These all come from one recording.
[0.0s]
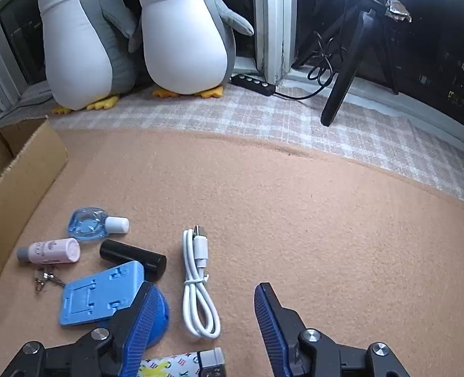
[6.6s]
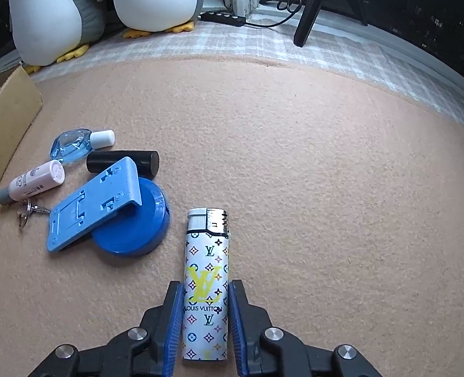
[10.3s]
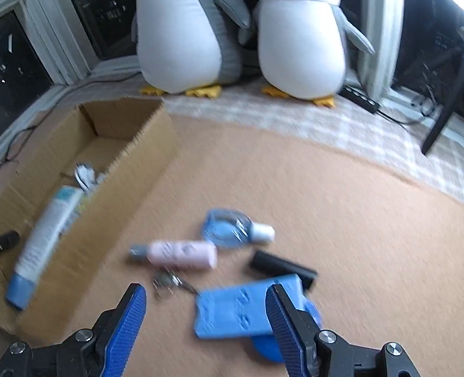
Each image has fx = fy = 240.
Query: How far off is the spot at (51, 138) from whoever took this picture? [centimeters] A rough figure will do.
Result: 25
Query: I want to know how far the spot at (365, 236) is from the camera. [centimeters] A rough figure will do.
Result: 19
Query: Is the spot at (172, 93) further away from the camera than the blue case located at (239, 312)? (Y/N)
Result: Y
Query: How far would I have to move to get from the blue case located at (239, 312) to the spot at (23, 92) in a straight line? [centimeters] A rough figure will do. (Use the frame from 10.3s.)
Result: 75
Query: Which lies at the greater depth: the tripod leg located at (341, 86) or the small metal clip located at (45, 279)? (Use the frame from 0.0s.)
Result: tripod leg
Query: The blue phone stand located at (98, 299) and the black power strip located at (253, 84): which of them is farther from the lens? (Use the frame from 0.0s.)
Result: black power strip
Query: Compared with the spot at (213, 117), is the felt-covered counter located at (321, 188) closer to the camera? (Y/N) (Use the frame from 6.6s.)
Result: Y
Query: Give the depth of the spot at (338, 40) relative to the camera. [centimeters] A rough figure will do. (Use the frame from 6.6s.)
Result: 30
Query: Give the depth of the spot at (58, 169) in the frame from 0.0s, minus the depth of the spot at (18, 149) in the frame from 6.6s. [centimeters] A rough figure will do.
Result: 5
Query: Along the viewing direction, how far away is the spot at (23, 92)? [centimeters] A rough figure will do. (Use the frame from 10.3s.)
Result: 45
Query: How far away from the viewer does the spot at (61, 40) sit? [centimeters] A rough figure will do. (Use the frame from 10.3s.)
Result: 44
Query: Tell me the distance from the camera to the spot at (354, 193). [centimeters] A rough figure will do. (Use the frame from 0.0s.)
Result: 21
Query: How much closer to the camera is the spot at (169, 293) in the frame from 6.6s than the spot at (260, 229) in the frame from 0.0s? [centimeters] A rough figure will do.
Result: 9
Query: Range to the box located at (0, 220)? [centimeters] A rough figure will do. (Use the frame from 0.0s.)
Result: 15
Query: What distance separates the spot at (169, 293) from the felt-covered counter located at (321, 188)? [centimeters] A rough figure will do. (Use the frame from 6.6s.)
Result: 12
